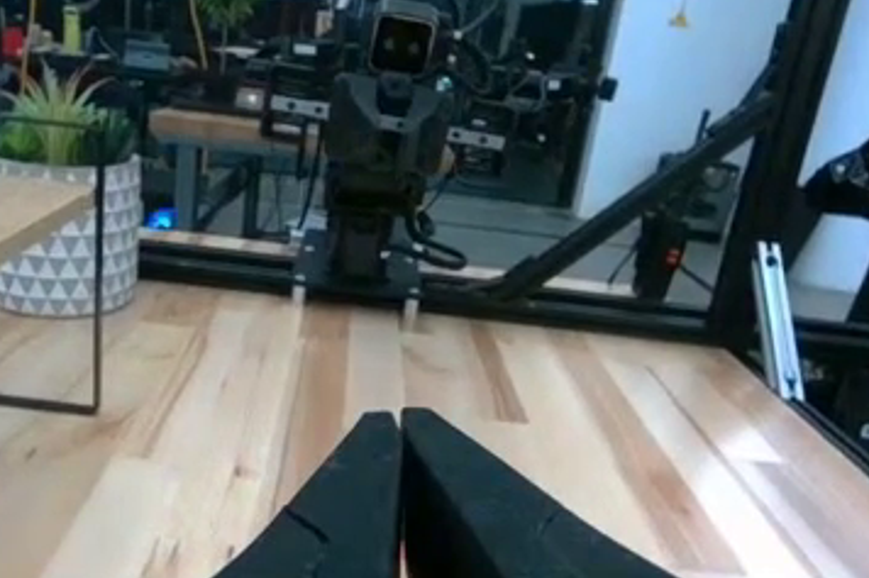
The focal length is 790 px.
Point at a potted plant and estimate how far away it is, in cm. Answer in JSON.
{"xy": [62, 140], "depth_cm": 62.1}
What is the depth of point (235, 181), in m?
2.510
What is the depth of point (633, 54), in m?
3.776
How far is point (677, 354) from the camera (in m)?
0.725
